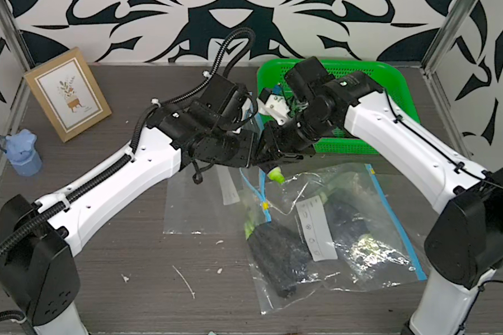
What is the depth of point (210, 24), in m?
1.167
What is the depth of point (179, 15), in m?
1.137
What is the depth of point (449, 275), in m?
0.518
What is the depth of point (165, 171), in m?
0.548
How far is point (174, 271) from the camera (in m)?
0.870
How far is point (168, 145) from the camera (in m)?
0.541
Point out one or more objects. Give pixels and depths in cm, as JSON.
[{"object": "near clear zip-top bag", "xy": [329, 228], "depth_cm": 84.6}, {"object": "gold framed plant picture", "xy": [66, 87], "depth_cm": 103.5}]
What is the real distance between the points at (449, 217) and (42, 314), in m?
0.460
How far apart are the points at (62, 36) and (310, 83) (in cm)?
78.2
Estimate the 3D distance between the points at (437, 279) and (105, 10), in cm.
94.5
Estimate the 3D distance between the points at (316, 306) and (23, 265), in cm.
58.2
